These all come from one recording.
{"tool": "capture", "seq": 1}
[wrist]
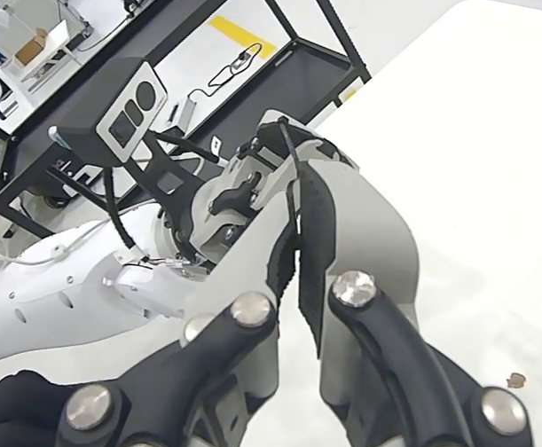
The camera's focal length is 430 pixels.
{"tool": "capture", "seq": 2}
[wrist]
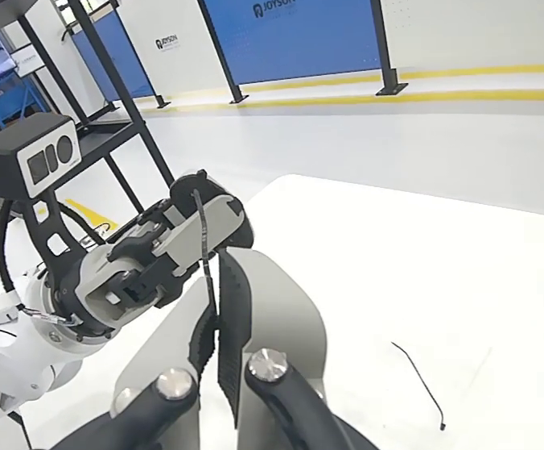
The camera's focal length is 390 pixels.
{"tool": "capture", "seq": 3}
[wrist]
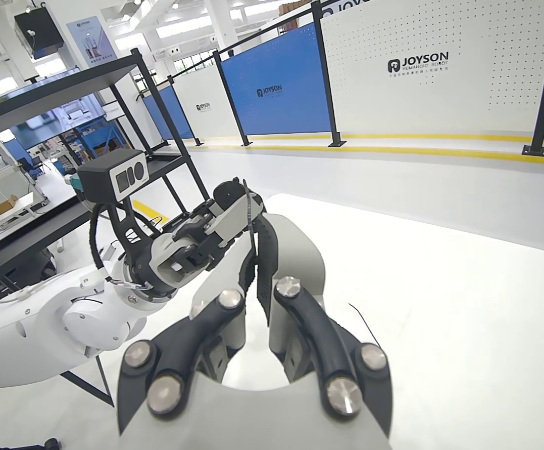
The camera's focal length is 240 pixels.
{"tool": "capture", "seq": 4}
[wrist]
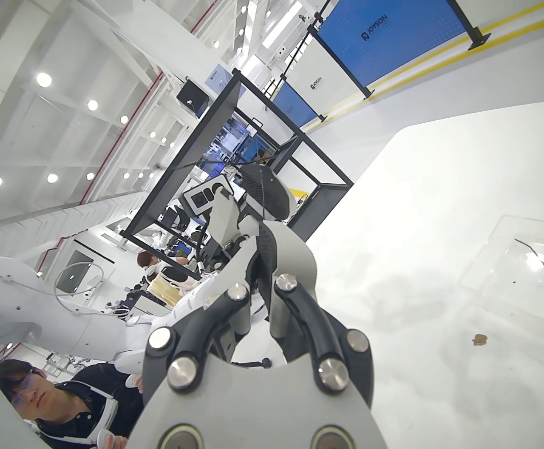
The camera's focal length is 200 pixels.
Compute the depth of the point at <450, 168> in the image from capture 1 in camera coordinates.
45.2 cm
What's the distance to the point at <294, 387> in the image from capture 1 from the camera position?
43.3 cm
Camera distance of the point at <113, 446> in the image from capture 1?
7.4 cm
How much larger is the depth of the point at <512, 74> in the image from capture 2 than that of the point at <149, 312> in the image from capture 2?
159.8 cm
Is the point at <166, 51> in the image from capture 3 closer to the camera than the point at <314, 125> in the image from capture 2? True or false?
False
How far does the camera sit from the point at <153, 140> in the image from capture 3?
425.9 cm
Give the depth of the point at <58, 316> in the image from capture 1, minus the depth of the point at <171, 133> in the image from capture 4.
-478.9 cm
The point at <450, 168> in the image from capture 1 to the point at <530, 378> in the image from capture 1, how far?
21.7 cm
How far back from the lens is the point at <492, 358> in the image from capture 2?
35.5 cm
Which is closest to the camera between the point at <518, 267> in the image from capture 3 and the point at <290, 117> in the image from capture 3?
The point at <518, 267> in the image from capture 3
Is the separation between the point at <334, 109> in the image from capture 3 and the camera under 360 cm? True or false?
True
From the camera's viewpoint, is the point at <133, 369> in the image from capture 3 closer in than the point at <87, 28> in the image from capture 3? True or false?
True
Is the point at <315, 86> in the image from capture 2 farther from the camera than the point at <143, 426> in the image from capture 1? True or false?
True
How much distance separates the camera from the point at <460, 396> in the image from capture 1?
7.7 cm
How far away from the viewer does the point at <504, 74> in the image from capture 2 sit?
220.3 cm
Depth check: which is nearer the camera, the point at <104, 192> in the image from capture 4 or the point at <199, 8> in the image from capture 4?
The point at <199, 8> in the image from capture 4
